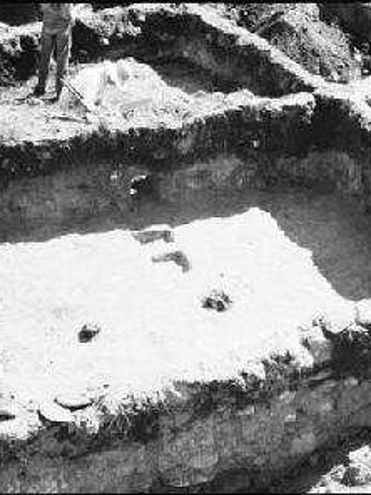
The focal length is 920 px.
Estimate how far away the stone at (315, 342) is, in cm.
731.2
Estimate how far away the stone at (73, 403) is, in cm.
673.8
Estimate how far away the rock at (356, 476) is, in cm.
707.8
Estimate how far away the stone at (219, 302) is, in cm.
965.6
